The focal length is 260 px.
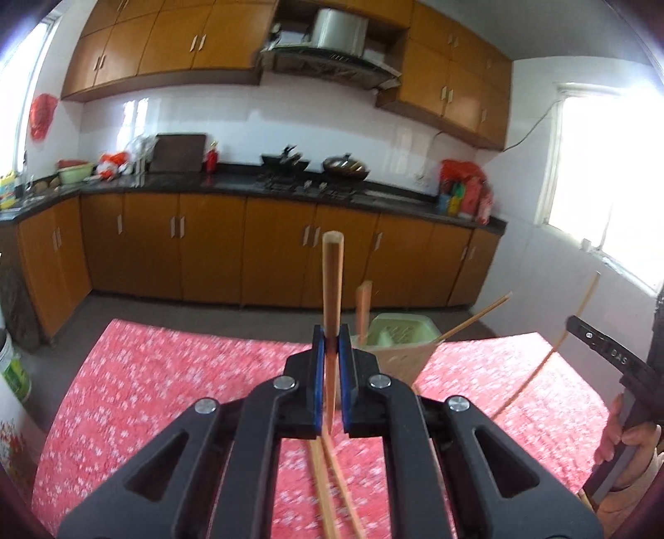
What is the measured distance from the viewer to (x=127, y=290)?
1273 millimetres

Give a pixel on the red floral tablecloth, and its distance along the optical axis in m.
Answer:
(166, 373), 0.330 m

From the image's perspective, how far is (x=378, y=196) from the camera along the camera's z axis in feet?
5.946

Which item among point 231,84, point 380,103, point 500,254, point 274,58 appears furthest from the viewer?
point 500,254

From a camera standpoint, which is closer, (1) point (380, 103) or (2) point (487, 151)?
(1) point (380, 103)

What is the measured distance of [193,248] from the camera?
50.83 inches

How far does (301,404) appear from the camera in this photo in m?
0.068

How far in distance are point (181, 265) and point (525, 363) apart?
5.386 feet

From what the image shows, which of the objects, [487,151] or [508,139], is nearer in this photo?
[508,139]

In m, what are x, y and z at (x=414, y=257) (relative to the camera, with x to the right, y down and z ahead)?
(0.568, -0.090, 1.667)

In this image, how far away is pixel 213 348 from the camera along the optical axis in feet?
1.360

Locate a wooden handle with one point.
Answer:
(364, 307)

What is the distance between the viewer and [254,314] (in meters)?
1.546

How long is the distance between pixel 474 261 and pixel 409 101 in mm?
1309

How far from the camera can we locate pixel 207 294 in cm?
143.6

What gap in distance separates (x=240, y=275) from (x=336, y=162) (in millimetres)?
916

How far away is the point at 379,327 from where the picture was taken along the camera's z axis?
0.362 meters

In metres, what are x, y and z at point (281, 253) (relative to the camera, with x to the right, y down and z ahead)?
(-0.281, -0.097, 1.445)

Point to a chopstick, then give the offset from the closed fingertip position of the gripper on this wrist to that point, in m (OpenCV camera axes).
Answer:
(333,282), offset (0.001, -0.031, -0.038)

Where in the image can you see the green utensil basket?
(401, 332)

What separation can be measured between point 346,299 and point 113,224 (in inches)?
62.28
